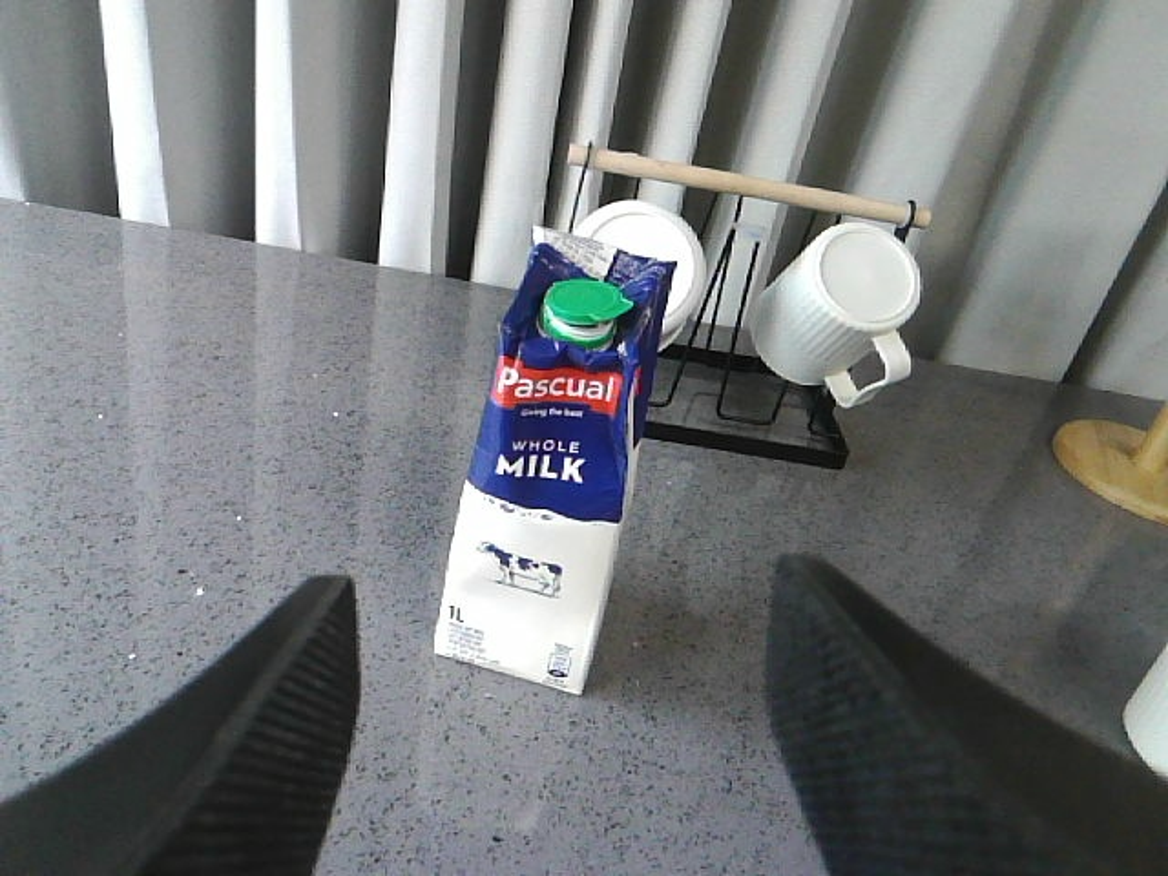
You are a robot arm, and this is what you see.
[request] Longest side of the milk — how long, in centimetres?
[reply] My estimate is 20.7 cm.
[request] Is the milk's width under 10 cm? Yes or no?
[reply] yes
[request] Compare the milk with the desk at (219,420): which one is closer to the camera?
[reply] That would be the milk.
[request] Estimate, in the real 3D scene, the distance from the milk at (546,484) to the desk. Use centimetres.
[reply] Straight line: 29.2 cm.
